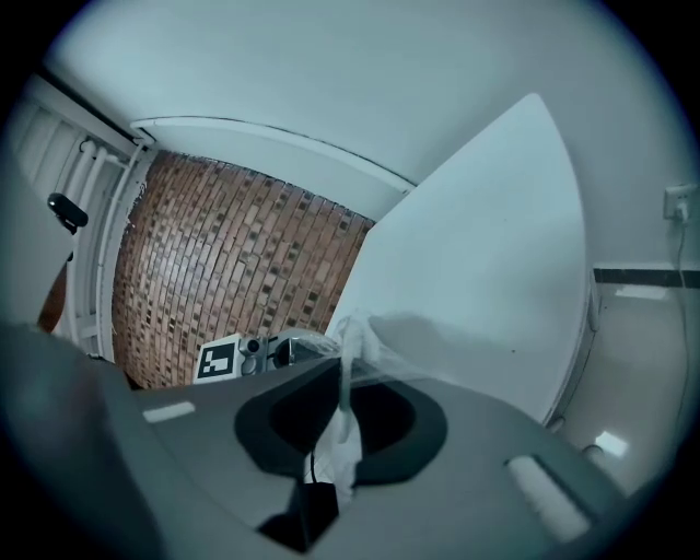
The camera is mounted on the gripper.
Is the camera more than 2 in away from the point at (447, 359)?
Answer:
yep
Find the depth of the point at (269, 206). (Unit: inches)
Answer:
About 32.4 in from the camera.
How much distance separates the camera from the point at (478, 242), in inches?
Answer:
The point at (478, 242) sits about 5.6 in away.
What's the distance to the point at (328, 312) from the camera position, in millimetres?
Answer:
902 mm from the camera.
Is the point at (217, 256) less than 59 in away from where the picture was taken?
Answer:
yep
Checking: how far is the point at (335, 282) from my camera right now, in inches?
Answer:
Close to 35.4 in.
